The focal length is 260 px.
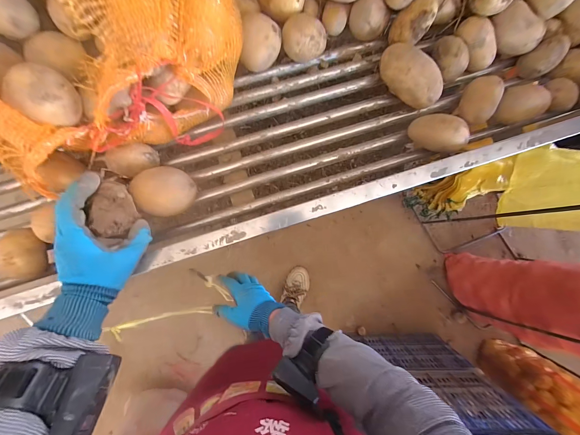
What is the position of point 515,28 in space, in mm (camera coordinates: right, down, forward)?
(355, -297, 403)

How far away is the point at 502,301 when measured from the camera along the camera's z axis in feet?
3.430

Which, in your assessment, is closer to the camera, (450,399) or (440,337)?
(450,399)

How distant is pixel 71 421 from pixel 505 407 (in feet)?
3.565

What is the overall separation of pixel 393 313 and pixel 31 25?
1.496 meters

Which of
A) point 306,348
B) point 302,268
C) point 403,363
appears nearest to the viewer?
point 306,348

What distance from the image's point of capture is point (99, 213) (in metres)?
0.290

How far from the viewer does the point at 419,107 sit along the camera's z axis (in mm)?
410

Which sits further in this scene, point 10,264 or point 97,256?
point 10,264

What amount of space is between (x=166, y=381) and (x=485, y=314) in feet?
5.020

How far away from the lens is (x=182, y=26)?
0.269 m

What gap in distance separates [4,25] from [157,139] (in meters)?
0.167

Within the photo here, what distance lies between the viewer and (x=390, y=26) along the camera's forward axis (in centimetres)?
41.2

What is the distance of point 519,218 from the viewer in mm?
917

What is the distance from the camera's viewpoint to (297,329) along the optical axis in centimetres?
39.0

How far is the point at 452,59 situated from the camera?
398 mm

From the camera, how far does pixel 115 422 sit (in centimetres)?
128.4

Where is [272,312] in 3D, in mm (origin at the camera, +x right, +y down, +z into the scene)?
(-29, 158, 426)

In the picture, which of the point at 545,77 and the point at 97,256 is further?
the point at 545,77

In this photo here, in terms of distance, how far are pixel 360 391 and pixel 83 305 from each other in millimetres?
340

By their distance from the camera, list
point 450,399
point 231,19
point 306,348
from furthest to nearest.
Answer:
point 450,399
point 306,348
point 231,19

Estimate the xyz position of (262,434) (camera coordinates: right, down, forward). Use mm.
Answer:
(-25, 199, 236)

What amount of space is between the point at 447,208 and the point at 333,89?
766 mm
